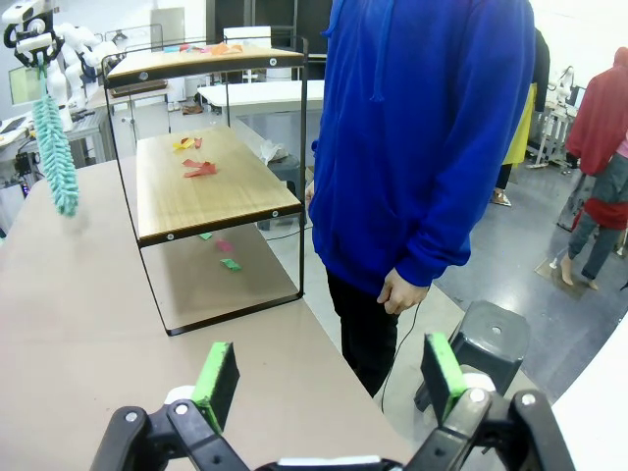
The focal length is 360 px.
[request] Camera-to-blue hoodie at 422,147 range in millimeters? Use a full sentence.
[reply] In this image, the depth of the blue hoodie at 422,147 is roughly 490 mm.
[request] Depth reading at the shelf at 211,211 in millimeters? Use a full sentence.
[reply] The estimated depth of the shelf at 211,211 from the camera is 416 mm.
